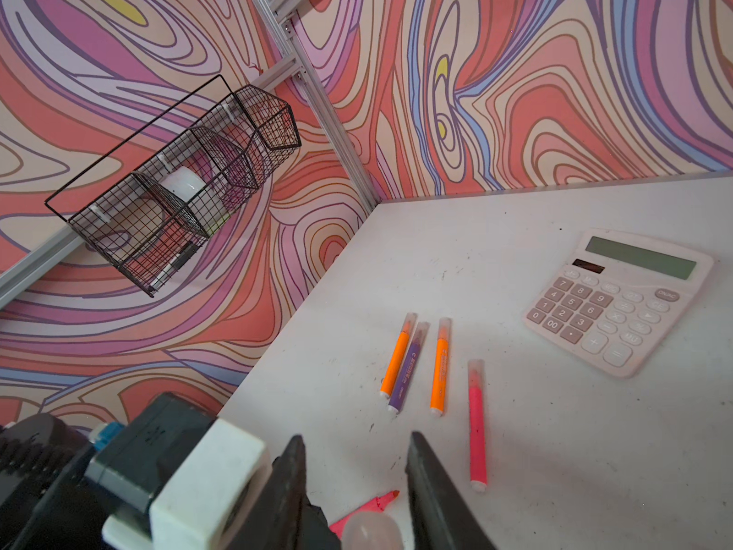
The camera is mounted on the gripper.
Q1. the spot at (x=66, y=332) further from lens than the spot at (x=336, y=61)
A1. No.

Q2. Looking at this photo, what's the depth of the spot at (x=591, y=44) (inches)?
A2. 17.0

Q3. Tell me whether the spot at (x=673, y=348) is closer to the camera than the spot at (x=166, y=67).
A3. Yes.

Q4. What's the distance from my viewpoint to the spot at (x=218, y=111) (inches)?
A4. 22.5

